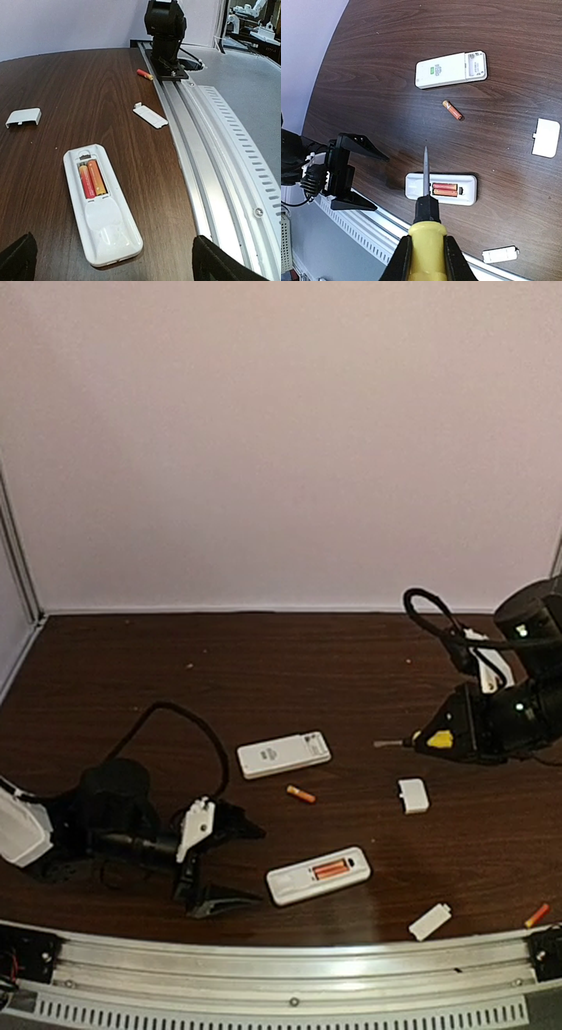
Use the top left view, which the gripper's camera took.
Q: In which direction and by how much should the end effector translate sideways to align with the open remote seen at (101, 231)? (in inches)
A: 0.4 inches to the left or so.
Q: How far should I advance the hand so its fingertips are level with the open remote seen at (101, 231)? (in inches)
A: Roughly 1.8 inches ahead of the tips.
